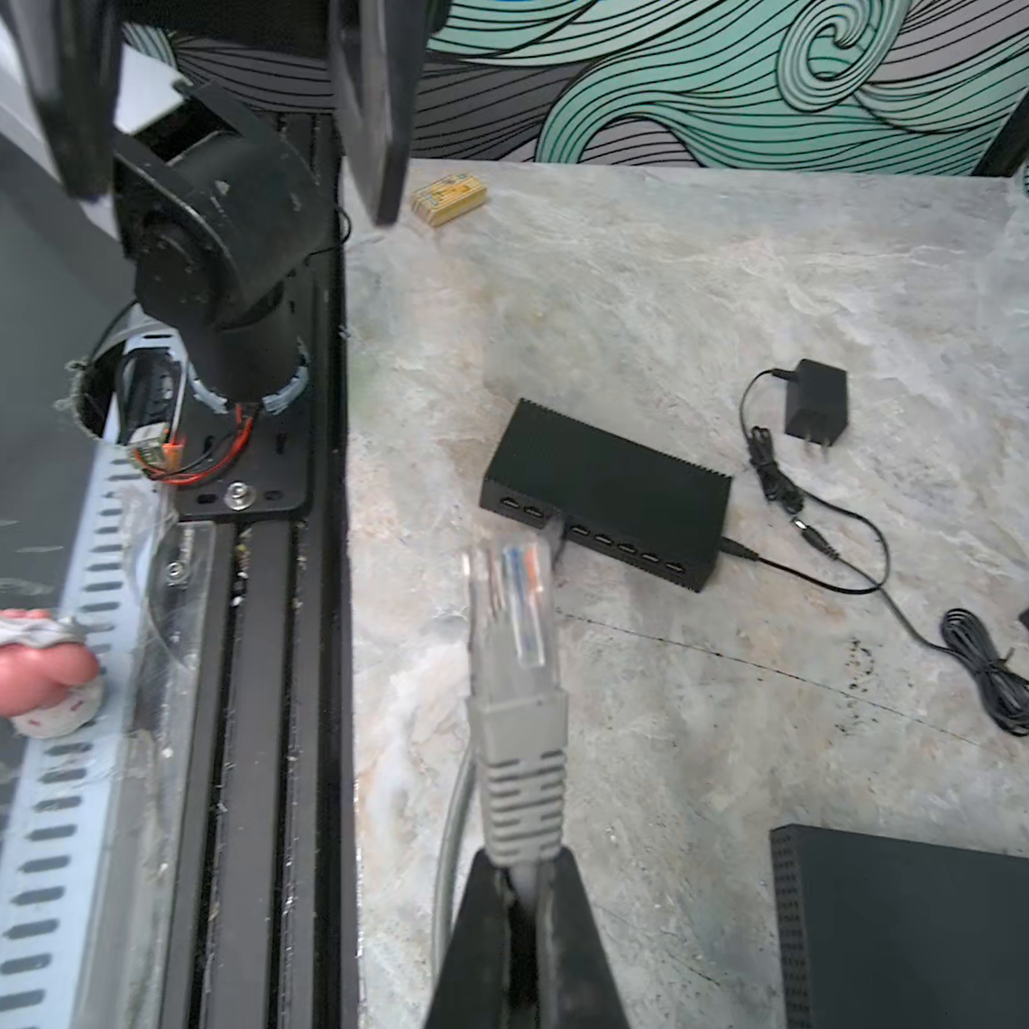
### left or right: which way does the plug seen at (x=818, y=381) go to reach the small black box seen at (x=638, y=505)?
Left

### Compared with 30 millimetres, is the small black box seen at (x=638, y=505) wider? (Y/N)
Y

